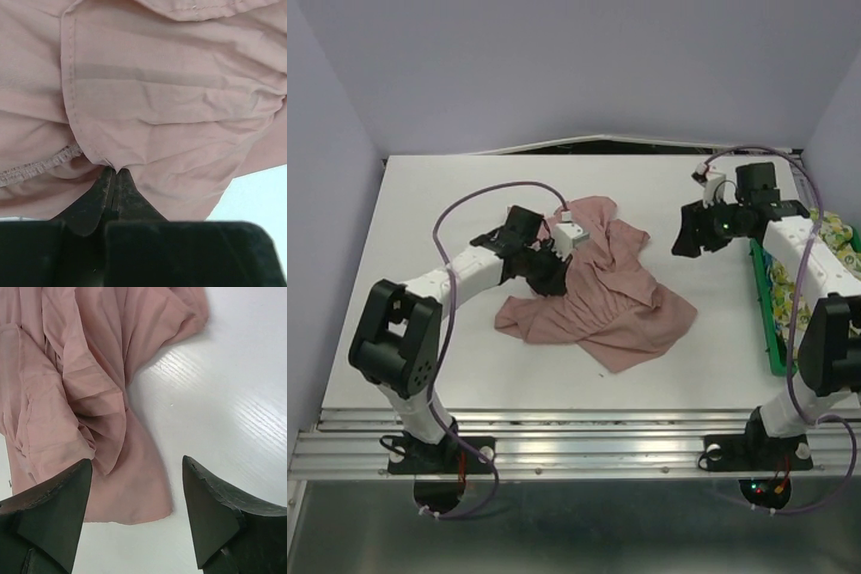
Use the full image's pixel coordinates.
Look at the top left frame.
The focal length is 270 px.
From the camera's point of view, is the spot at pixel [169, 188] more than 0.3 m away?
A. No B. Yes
A.

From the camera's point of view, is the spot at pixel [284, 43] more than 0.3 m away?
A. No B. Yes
A.

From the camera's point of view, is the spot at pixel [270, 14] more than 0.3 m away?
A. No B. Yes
A.

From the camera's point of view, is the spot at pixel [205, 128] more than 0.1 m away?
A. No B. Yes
B.

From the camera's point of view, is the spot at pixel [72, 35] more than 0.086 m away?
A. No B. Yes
B.

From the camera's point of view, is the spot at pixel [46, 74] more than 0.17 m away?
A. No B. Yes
A.

